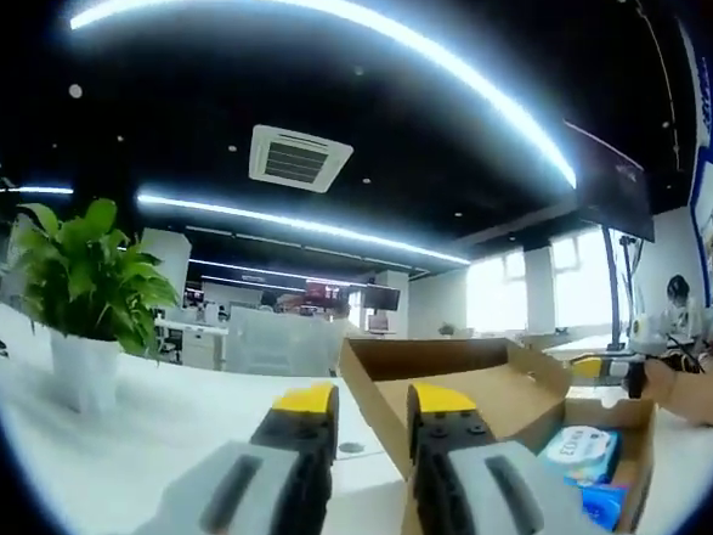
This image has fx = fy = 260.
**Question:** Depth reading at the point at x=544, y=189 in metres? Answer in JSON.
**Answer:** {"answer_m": 2.64}

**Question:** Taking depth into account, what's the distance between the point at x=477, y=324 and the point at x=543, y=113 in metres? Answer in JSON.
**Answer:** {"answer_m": 4.26}

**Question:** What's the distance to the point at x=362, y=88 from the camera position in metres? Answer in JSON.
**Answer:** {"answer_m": 1.67}

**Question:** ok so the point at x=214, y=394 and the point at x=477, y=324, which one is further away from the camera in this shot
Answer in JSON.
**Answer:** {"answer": "point at x=477, y=324"}

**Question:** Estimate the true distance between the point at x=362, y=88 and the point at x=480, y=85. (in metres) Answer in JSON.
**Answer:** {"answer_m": 0.91}

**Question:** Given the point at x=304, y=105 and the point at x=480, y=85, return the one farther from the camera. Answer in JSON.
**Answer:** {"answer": "point at x=304, y=105"}

